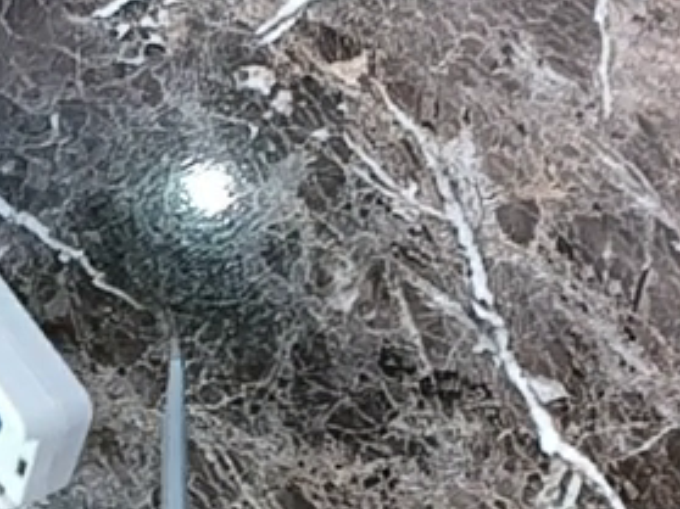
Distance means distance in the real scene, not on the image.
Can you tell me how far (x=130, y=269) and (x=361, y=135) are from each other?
3.86 inches

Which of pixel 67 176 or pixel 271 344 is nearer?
pixel 271 344

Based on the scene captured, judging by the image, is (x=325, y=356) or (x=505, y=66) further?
(x=505, y=66)

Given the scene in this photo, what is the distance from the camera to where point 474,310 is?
11.18 inches

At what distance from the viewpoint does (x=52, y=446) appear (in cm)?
16.8

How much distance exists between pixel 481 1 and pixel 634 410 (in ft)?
0.541

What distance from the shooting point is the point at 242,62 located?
32.1 cm

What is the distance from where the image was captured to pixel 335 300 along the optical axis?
0.945 feet

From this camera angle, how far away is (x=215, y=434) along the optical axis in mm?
276

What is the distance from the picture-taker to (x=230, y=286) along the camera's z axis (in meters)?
0.292

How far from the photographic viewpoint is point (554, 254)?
0.947 ft

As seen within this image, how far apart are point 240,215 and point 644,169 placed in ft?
0.492

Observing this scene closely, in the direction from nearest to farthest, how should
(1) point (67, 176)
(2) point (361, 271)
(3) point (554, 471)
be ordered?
(3) point (554, 471) → (2) point (361, 271) → (1) point (67, 176)

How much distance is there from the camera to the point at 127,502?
270mm

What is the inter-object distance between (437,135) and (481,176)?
22 millimetres

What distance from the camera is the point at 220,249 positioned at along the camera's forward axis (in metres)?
0.297

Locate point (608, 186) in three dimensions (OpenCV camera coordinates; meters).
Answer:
(0.098, -0.026, 0.295)

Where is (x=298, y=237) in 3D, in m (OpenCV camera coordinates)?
(-0.015, -0.006, 0.296)

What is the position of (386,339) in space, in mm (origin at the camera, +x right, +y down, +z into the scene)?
(16, 29, 283)

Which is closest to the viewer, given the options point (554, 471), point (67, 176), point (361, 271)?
point (554, 471)

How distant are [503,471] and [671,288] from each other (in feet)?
0.289

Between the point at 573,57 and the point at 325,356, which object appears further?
the point at 573,57

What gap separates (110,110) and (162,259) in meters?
0.068
